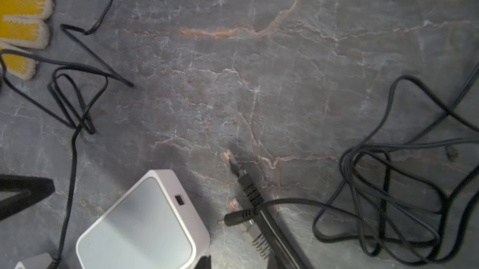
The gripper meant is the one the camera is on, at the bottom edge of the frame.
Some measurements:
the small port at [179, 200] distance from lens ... 6.1 inches
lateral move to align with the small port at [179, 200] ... left: 1.8 inches
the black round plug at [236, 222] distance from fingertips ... 1.4 inches
